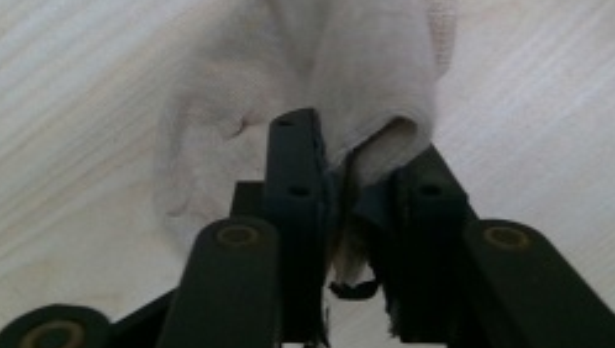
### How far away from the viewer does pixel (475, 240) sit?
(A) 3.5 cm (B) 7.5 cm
B

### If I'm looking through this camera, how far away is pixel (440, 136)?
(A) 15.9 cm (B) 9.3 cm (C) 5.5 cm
A

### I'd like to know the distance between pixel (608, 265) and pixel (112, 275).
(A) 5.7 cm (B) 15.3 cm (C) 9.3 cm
B

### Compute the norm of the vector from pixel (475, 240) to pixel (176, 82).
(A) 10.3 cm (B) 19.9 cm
A

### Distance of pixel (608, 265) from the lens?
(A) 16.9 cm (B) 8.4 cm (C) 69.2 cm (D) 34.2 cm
A

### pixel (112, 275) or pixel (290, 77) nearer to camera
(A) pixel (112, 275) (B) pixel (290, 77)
B

